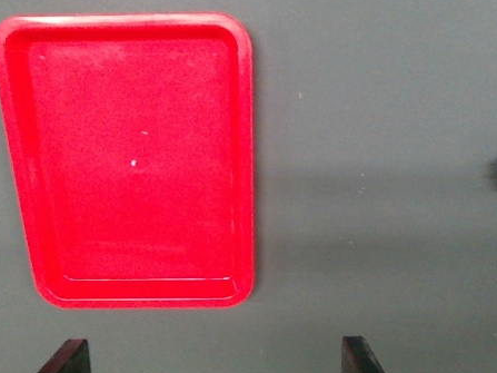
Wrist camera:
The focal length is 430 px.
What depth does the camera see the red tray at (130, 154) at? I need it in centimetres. 49.4 cm.
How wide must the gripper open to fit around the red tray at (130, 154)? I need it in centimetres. 26.6 cm.
